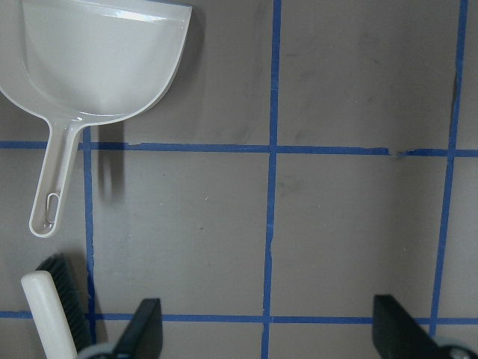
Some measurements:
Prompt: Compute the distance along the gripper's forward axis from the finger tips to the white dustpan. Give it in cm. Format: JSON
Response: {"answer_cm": 29.7}

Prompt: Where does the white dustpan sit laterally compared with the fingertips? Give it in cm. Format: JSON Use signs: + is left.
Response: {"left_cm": 21.0}

